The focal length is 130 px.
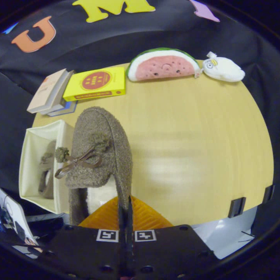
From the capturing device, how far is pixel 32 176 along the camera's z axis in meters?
0.287

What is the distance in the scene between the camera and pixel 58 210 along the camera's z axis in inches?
7.81

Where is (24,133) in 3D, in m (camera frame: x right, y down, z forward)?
(-0.967, -0.066, 0.710)

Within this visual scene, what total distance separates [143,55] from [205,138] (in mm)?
402

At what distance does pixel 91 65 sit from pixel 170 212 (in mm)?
917

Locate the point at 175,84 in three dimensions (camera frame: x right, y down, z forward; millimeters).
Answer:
(153, -264, 456)

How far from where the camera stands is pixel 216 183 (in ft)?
0.964

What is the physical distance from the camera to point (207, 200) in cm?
27.8

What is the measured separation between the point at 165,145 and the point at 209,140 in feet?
0.469

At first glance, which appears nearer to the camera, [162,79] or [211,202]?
[211,202]

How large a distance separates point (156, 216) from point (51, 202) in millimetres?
352

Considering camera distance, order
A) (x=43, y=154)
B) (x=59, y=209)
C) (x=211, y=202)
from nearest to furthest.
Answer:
(x=59, y=209), (x=211, y=202), (x=43, y=154)

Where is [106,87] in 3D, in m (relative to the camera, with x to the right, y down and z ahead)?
(-0.125, -0.237, 0.437)

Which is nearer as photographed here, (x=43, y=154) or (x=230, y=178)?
(x=230, y=178)

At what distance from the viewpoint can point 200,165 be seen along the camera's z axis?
32.5cm

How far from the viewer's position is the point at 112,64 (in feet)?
2.049

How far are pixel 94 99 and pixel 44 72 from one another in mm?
587

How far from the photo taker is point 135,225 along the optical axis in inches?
2.99

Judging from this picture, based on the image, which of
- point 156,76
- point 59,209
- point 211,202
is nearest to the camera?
point 59,209

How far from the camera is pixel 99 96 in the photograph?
46.5cm

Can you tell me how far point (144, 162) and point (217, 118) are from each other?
0.309 meters

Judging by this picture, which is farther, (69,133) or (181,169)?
(181,169)

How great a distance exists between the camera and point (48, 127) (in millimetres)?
289
